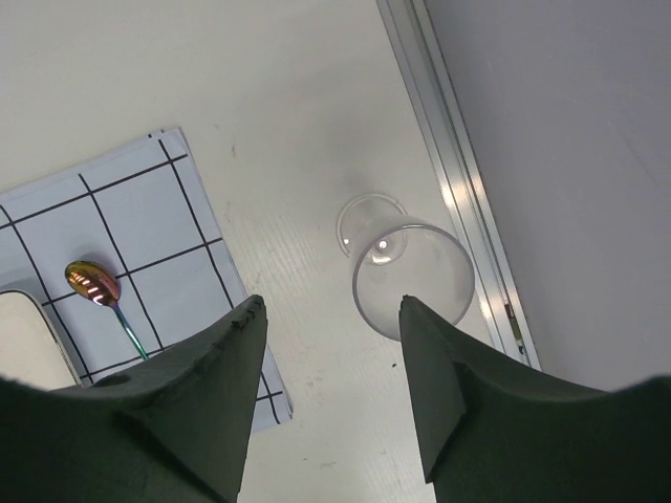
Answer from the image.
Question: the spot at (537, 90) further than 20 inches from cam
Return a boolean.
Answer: False

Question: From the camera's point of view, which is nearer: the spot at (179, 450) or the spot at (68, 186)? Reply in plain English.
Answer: The spot at (179, 450), I think.

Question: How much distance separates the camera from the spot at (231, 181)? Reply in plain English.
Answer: Close to 14.9 inches.

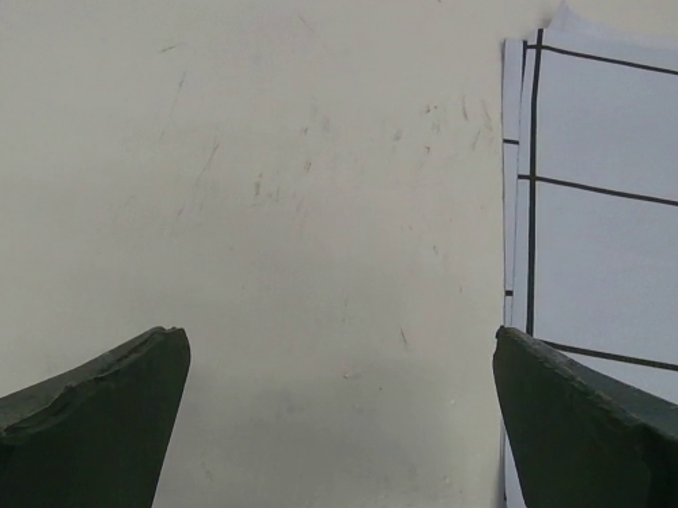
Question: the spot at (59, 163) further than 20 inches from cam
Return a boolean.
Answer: False

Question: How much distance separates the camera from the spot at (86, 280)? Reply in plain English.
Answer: Close to 8.9 inches.

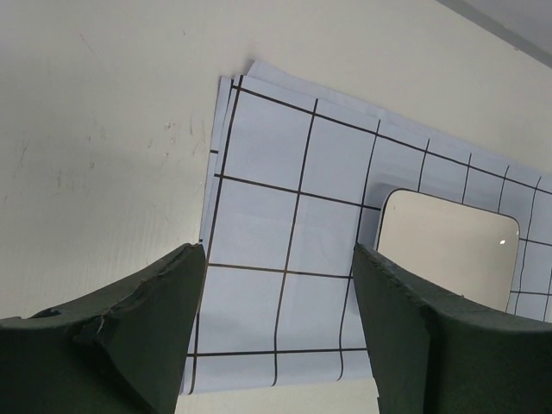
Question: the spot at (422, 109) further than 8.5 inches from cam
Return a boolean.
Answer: True

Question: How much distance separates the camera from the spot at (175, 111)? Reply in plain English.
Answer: Close to 11.5 inches.

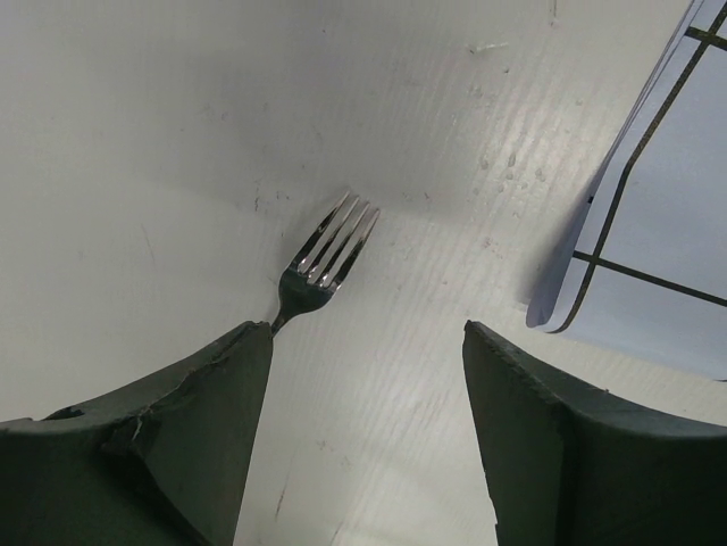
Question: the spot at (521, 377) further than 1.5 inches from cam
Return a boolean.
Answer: True

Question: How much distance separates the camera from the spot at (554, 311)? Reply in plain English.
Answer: Close to 6.9 inches.

